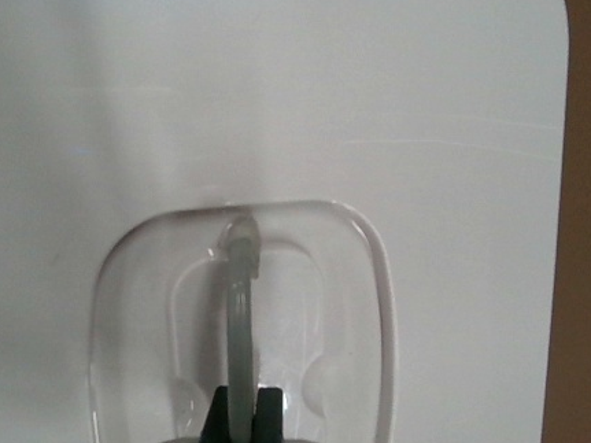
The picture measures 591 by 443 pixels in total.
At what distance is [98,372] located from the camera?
0.501 feet

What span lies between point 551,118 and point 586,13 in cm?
23.0

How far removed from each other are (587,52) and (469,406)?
28.5 centimetres

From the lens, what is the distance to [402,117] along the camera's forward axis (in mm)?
164

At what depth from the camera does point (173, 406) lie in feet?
0.53

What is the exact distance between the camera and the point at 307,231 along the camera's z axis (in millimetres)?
166

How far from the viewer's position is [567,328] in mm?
400

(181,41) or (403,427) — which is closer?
(181,41)

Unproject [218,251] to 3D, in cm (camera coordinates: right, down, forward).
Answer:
(-2.3, 0.9, 15.7)

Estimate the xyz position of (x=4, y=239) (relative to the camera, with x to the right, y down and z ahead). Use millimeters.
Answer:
(-78, 5, 141)

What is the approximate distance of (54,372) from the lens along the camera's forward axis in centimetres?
14.8

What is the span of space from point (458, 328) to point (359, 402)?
0.04 m

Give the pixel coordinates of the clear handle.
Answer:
[240, 313]

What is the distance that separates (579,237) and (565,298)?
0.05 m

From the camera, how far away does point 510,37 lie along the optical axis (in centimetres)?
17.6

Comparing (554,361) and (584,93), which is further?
(554,361)

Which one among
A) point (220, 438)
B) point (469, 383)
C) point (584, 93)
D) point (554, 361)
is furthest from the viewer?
point (554, 361)

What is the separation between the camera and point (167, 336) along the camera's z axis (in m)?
0.16
